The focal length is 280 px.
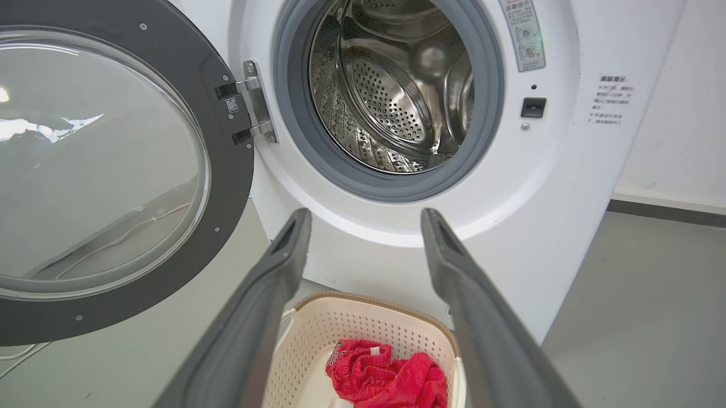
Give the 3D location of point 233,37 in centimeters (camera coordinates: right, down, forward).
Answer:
(-19.5, -25.6, 42.8)

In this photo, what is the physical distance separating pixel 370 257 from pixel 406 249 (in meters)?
0.089

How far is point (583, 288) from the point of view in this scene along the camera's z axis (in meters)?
0.652

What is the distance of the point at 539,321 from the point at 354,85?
0.676 metres

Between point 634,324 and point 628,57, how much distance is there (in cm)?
61.0

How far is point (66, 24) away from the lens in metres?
0.293

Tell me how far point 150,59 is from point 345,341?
1.849 feet

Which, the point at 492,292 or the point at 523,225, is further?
the point at 523,225

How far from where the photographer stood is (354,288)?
64.0cm

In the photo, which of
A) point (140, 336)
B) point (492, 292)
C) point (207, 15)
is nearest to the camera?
point (492, 292)

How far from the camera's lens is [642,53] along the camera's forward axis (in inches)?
9.10

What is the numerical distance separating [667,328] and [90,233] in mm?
1046

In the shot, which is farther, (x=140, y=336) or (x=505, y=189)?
(x=140, y=336)

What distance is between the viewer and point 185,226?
17.76 inches

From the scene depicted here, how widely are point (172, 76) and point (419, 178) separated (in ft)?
1.244

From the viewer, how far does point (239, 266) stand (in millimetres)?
837

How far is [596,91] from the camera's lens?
261mm

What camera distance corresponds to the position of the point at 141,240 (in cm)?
42.1

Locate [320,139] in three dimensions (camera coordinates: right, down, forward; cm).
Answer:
(-7.4, -11.7, 52.1)

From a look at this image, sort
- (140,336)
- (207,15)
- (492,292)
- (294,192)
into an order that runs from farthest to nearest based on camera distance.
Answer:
(140,336) > (294,192) > (207,15) > (492,292)

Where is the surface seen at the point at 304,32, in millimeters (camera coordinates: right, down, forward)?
(-81, -249, 407)

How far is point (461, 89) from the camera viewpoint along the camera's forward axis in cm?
66.9

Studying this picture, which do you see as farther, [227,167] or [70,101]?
[227,167]
